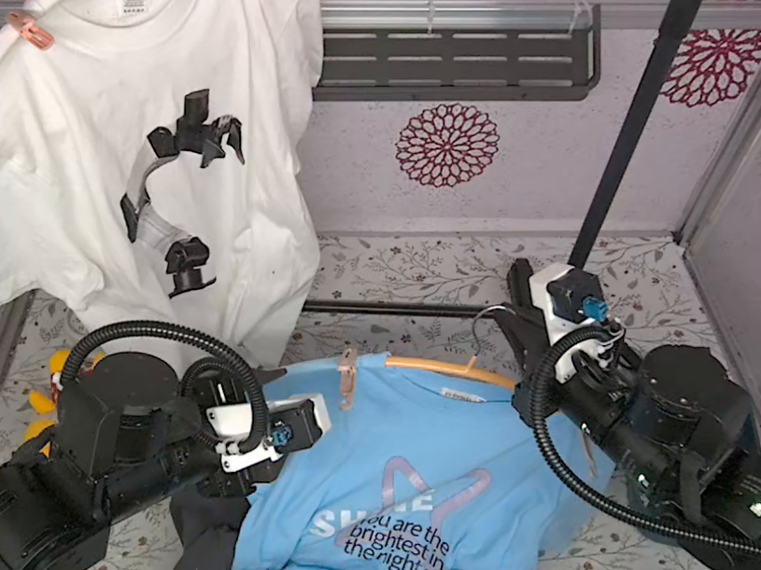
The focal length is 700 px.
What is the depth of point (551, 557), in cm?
88.3
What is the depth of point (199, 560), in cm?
77.1
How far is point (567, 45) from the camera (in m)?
0.957
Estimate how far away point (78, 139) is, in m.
0.668
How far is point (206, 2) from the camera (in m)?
0.709
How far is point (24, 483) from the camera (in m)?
0.453
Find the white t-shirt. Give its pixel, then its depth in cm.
(43, 149), 65.6 cm
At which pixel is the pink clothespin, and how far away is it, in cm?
(39, 35), 58.1 cm
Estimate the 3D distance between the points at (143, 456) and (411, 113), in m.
0.794
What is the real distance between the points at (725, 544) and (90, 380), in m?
0.436
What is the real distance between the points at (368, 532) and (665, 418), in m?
0.397
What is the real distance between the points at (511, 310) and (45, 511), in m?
0.414
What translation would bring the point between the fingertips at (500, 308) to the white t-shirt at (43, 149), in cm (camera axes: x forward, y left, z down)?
0.5, 43.1, -15.0
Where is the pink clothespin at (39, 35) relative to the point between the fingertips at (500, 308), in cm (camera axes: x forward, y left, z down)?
-7.0, 40.3, -22.9
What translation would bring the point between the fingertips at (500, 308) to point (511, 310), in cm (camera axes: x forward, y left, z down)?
-2.0, -0.4, 0.2
